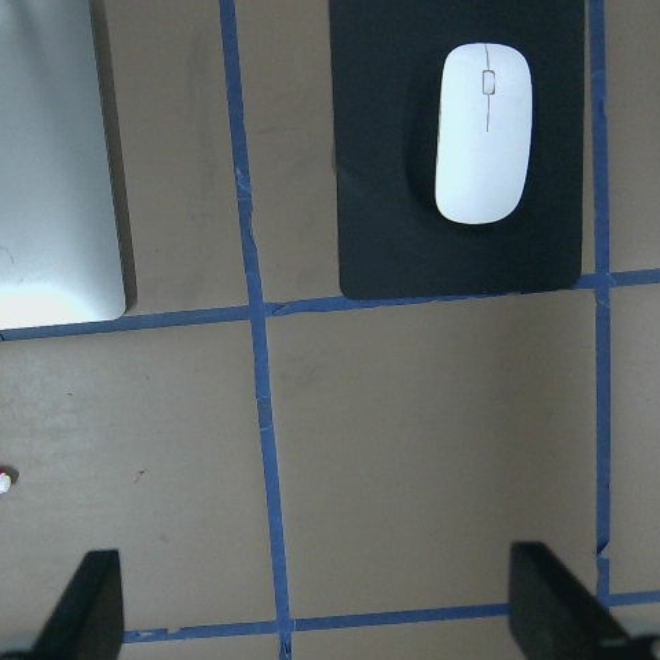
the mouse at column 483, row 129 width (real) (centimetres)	6.0
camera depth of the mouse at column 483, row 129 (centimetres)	40.1
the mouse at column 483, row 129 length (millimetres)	113
